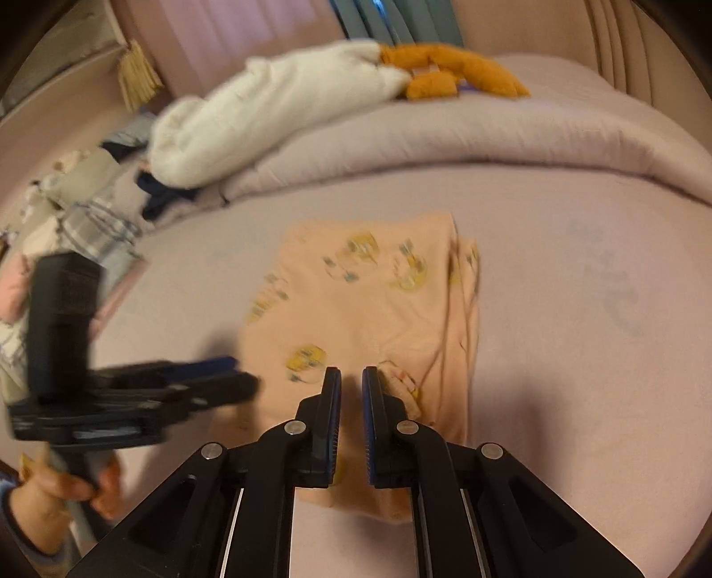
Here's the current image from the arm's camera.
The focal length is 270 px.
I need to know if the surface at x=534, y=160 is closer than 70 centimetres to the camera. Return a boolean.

True

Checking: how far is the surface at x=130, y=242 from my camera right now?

Roughly 68.5 centimetres.

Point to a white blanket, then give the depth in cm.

x=276, y=111, 37.7 centimetres

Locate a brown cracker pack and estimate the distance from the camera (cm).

Not visible.

